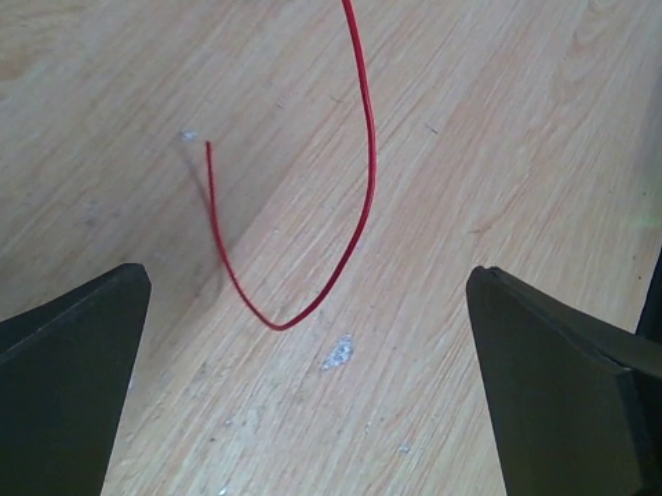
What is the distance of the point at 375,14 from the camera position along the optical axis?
9.96 inches

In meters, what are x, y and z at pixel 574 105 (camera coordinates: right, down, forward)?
(0.143, -0.084, 0.320)

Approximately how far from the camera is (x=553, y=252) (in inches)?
11.79

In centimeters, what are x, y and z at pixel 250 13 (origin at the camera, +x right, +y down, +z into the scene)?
(-3.4, -9.9, 22.0)

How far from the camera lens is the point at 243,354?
20.7 centimetres

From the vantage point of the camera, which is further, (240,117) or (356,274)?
(356,274)

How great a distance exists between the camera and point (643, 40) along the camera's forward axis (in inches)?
14.31

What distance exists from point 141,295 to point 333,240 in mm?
104

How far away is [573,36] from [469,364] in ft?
0.69

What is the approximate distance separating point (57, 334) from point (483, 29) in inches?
10.59

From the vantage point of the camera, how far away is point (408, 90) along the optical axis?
25.9 cm

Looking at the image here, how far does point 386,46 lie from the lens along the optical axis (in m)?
0.26

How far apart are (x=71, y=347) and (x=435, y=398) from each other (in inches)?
7.28

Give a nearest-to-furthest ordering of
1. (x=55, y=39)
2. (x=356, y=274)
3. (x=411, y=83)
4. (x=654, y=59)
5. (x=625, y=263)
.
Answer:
(x=55, y=39) → (x=356, y=274) → (x=411, y=83) → (x=625, y=263) → (x=654, y=59)

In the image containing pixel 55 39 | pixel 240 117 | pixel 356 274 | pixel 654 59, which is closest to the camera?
pixel 55 39

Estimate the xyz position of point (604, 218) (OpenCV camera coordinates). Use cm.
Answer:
(16.1, -1.8, 32.5)

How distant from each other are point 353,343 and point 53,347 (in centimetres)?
15.2

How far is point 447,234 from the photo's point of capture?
263 mm

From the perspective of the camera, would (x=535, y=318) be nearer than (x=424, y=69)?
Yes

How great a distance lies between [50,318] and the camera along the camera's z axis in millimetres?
99

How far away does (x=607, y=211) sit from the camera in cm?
32.6

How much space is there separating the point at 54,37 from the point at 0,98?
2.9cm
